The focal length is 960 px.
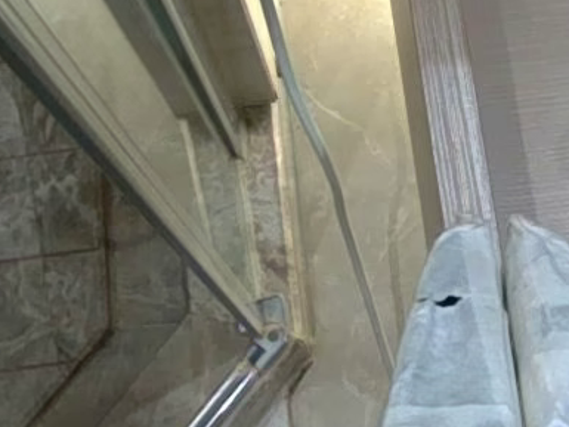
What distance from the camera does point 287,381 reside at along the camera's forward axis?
0.653 meters

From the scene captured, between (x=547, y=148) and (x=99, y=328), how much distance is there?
367 mm

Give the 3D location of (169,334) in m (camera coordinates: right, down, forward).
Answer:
(-0.079, 0.084, 0.657)

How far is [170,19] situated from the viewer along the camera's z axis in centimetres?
51.5

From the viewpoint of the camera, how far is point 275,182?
68.6cm

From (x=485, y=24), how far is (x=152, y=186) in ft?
0.574

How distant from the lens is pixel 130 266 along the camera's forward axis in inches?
27.36

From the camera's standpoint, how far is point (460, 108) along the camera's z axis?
11.90 inches

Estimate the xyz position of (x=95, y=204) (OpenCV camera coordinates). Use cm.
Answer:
(-13.6, -0.3, 71.2)

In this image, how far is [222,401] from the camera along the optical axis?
0.619 meters

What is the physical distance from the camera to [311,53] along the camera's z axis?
0.760 m

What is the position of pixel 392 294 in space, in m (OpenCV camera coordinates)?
(0.075, 0.060, 0.684)

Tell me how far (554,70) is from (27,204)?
1.366 ft

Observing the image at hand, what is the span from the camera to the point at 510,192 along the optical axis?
1.386 feet

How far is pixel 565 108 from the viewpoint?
0.434 meters
